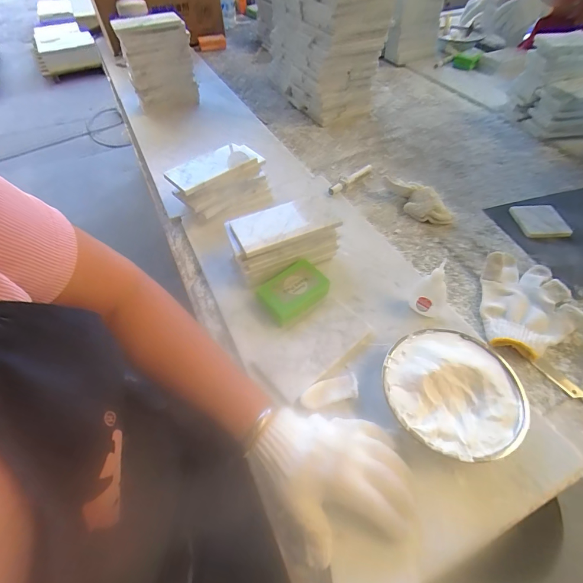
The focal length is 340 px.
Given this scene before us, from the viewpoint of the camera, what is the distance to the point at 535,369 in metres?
0.439

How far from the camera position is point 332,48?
0.675 meters

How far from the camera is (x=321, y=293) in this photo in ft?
1.558

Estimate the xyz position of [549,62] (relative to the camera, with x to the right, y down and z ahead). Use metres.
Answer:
(0.555, -0.491, 0.737)

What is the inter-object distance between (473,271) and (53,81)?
2589 millimetres

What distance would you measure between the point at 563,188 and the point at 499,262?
321 millimetres

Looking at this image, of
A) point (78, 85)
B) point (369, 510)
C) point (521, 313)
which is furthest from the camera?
point (78, 85)

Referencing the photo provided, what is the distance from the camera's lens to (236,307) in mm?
496

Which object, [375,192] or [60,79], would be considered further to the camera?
[60,79]

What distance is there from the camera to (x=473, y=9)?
114.1 centimetres

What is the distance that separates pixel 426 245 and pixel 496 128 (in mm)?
468

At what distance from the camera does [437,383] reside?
1.245 feet

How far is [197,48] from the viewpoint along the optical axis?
3.258ft

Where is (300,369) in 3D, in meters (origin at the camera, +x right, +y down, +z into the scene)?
(0.011, 0.097, 0.425)

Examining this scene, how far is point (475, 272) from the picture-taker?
0.546 m

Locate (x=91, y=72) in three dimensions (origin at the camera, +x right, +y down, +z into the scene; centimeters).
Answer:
(-111.4, -122.3, 191.3)

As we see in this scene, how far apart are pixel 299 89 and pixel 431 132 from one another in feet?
1.049

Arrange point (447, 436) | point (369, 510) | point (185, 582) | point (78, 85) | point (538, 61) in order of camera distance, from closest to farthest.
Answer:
1. point (369, 510)
2. point (447, 436)
3. point (185, 582)
4. point (538, 61)
5. point (78, 85)

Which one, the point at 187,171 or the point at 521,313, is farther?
the point at 187,171

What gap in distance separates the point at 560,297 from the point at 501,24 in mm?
1080

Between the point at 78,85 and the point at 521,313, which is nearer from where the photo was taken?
the point at 521,313

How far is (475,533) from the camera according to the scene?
0.331 meters

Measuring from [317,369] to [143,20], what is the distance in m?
0.759
